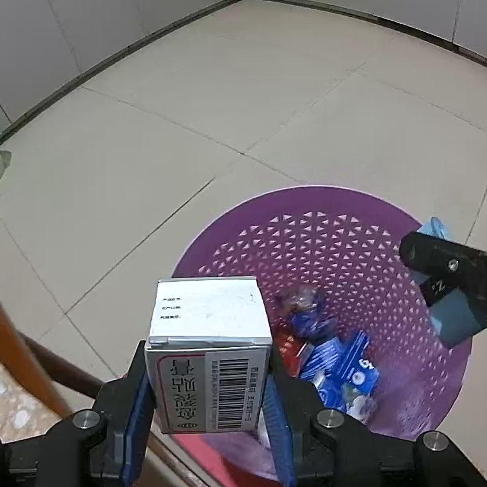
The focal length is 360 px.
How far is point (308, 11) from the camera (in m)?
1.452
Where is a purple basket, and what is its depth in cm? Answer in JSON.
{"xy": [330, 238], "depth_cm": 30.3}
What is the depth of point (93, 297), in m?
0.761
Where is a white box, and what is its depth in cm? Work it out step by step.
Position in the image: (208, 345)
Endpoints: (145, 356), (268, 353)
Apparent size = √((268 − 145)² + (356 − 353)²) = 123 px
Physical size ≈ 3.2 cm
Distance = focal length × physical size ÷ apparent size = 360 × 3.2 ÷ 123 = 9.4 cm
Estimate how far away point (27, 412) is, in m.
0.189
